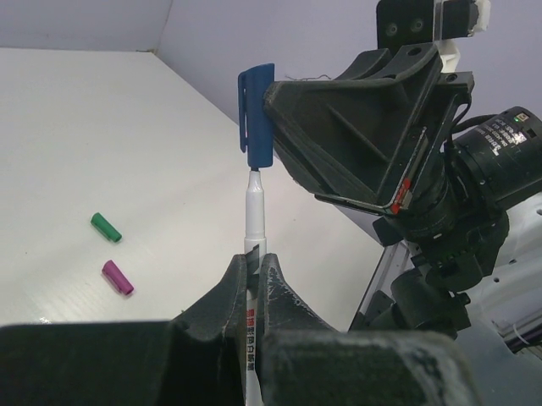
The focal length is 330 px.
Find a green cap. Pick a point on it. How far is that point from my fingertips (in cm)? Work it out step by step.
Where the fingertips would meet: pixel (257, 261), depth: about 14.8 cm
Green cap: pixel (107, 227), depth: about 38.3 cm
Ahead = object depth - fingertip depth = 38.3 - 14.8 = 23.5 cm
Right of the fingertips: about -18.8 cm
Down from the fingertips: about 0.0 cm
Total distance = sqrt(ahead^2 + right^2 + down^2) = sqrt(23.5^2 + (-18.8)^2 + 0.0^2) = 30.1 cm
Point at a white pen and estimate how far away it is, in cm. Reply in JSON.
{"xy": [255, 211], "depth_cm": 14.0}
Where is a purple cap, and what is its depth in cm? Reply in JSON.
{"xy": [118, 277], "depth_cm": 34.6}
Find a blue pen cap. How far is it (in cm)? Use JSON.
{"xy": [257, 118], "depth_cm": 13.4}
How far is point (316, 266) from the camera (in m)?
0.531
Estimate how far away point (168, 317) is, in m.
0.351
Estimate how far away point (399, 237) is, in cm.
29.5
